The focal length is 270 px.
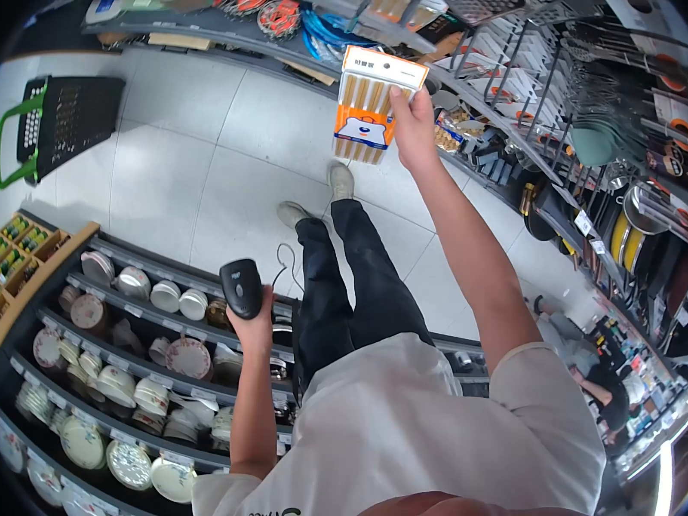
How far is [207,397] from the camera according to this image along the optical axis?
80.3 centimetres

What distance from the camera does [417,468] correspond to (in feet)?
0.604

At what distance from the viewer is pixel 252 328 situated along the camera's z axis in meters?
0.387

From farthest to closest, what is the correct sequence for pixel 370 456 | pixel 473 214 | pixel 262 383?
pixel 262 383 → pixel 473 214 → pixel 370 456

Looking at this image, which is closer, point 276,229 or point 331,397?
point 331,397

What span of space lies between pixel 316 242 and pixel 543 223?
1.113 metres

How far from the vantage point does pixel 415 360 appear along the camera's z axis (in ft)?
1.526

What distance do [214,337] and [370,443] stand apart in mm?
1049

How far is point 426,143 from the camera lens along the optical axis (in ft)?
1.092

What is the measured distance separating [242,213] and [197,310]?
0.538 metres

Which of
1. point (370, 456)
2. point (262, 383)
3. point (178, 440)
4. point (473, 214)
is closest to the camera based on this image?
point (370, 456)

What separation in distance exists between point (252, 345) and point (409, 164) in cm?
36.8

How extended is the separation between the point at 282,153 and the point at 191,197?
0.498 metres

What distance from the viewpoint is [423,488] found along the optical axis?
158 mm

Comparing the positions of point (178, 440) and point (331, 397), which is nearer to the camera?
point (331, 397)

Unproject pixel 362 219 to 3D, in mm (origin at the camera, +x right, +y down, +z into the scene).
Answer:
(72, -146, 1007)

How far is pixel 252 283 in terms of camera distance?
1.281ft

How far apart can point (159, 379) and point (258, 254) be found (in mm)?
750

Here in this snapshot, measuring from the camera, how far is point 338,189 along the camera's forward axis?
113.1 centimetres

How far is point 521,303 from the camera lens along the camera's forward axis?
0.970 feet

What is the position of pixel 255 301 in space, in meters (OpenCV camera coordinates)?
(-0.136, 0.067, 0.388)

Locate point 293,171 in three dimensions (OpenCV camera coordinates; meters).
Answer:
(-0.224, -0.379, 1.105)
